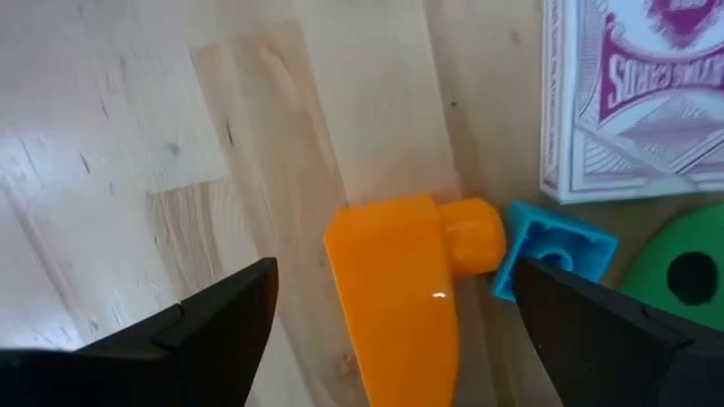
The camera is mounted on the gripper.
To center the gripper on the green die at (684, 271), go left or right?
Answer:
right
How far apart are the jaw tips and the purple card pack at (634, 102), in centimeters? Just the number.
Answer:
8.8
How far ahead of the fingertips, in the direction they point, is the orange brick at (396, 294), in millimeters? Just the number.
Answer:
7
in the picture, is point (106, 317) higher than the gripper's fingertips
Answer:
no
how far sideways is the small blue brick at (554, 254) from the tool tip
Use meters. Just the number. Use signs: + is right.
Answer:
0.055
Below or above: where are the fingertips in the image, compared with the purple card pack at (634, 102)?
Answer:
below
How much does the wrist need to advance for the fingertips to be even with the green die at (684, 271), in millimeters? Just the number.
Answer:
8
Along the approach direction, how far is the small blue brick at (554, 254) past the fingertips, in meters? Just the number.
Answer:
0.015
